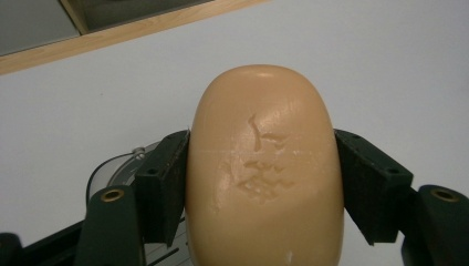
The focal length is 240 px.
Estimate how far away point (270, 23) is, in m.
0.366
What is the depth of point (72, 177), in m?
0.231
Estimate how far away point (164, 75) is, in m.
0.307
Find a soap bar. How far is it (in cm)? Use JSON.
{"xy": [264, 201], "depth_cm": 6.8}
